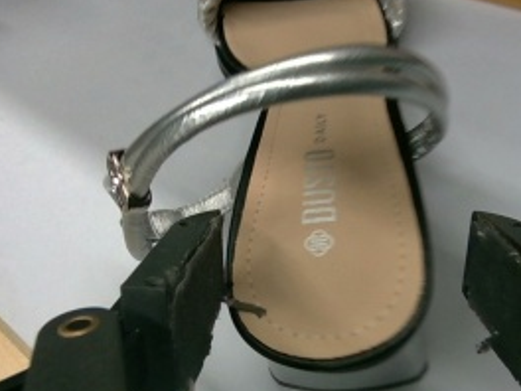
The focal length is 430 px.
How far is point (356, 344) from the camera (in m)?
0.097
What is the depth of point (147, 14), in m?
0.254
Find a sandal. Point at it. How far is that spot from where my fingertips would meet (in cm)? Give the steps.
Where the fingertips would meet: at (341, 238), depth ≈ 11.2 cm
Sandal: at (330, 277), depth ≈ 10.4 cm
Forward = object depth − fingertip depth = 10.4 − 11.2 = -0.8 cm
Right of the fingertips ≈ -0.3 cm
Down from the fingertips ≈ 0.9 cm
Total distance = √(forward² + right² + down²) = √((-0.8)² + (-0.3)² + 0.9²) = 1.2 cm
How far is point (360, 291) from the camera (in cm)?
10.2
